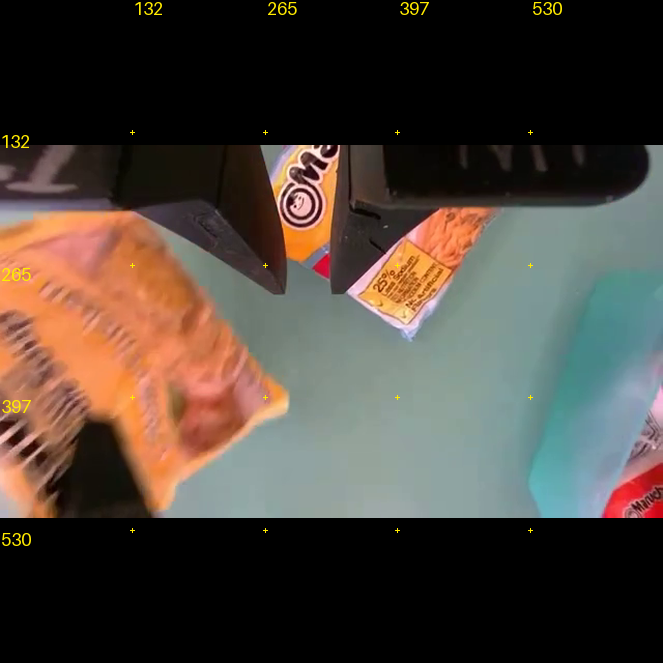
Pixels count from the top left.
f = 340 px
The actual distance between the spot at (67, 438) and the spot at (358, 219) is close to 13.6 centimeters.
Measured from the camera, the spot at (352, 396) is 23.3 centimeters away.
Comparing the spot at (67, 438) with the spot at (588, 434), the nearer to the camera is the spot at (67, 438).
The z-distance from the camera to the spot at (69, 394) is 12.9 centimeters.
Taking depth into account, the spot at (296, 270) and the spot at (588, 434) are 20.4 centimeters apart.
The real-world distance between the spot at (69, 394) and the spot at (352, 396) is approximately 15.6 centimeters.
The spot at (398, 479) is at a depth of 25.4 centimeters.
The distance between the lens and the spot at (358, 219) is 6.2 centimeters.
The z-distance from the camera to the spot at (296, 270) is 20.8 centimeters.
